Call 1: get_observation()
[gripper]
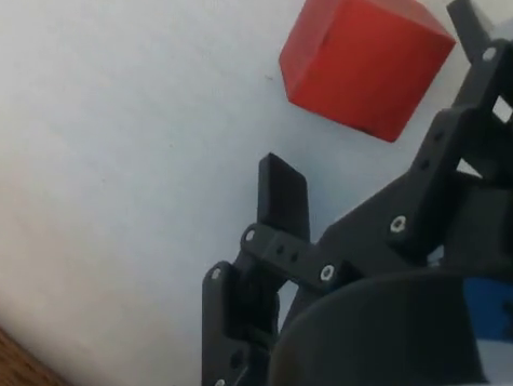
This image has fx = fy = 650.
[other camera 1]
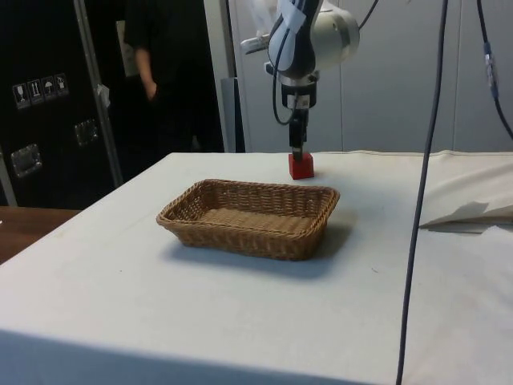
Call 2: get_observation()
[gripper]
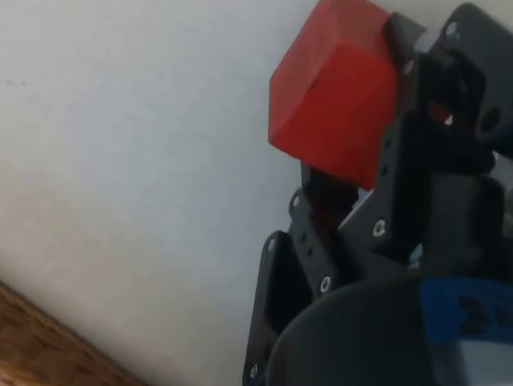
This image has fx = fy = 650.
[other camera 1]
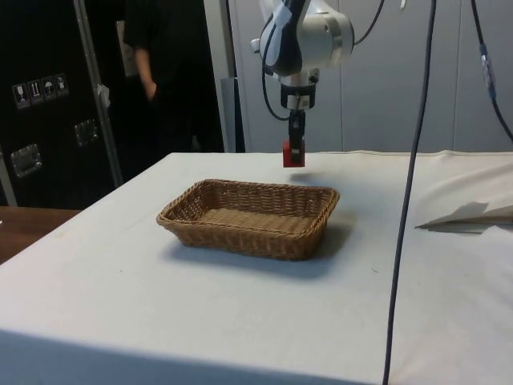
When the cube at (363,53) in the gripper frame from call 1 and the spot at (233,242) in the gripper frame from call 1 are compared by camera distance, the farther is the spot at (233,242) in the gripper frame from call 1.
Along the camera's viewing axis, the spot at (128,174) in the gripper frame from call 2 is 0.34 m out.
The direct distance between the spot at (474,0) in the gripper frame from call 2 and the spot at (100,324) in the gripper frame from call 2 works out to 0.27 m.
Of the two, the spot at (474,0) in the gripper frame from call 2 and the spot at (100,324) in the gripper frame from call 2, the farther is the spot at (100,324) in the gripper frame from call 2.
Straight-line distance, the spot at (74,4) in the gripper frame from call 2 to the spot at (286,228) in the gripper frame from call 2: 0.15 m.
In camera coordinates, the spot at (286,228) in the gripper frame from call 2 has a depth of 0.35 m.
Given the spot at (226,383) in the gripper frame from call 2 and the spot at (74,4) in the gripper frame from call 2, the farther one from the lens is the spot at (226,383) in the gripper frame from call 2.
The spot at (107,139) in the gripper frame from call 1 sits 0.32 m from the camera.
